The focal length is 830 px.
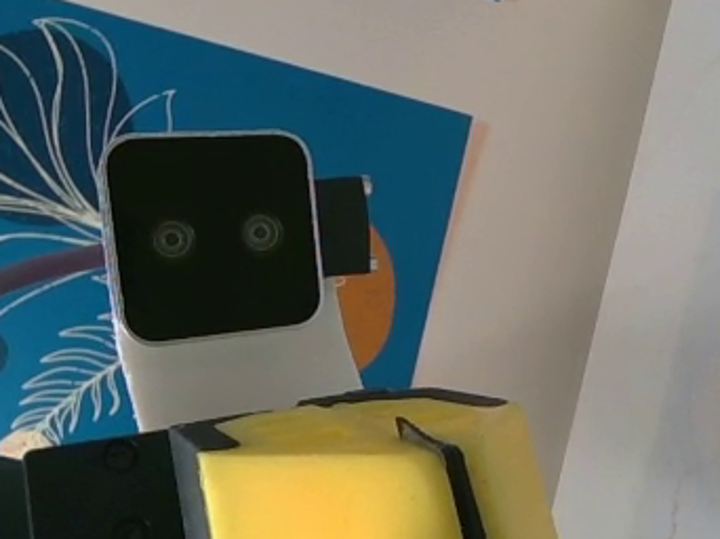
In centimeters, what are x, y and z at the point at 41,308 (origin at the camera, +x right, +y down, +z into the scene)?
(-26.0, 3.4, 71.4)

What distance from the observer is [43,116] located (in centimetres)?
71.9

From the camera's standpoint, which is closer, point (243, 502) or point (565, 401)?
point (243, 502)

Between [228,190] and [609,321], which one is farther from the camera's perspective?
[609,321]

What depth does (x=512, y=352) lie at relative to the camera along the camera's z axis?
2.451 feet

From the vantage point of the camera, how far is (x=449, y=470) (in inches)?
3.75

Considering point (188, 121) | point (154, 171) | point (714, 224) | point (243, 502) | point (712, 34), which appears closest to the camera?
point (243, 502)

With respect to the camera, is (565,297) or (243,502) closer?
(243,502)

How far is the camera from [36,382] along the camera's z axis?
712mm

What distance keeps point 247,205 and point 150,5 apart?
0.602 metres

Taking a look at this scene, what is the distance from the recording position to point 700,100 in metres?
0.588

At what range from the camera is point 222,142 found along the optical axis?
179 millimetres

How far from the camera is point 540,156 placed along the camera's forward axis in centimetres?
75.5

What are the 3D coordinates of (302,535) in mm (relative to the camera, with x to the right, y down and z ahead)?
(-7, 33, 100)

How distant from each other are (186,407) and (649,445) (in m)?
0.433

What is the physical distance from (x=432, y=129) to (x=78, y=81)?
0.972ft

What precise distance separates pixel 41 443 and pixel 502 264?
42.3 centimetres

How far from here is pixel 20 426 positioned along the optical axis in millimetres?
710

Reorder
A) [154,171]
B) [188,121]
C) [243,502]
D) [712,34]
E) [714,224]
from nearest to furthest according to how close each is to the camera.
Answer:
[243,502] → [154,171] → [714,224] → [712,34] → [188,121]

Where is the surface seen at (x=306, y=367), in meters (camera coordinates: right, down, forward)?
(-0.011, 0.022, 0.185)

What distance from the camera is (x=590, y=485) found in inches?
24.04

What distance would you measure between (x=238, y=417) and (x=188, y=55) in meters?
0.624

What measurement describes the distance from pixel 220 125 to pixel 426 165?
0.179 metres
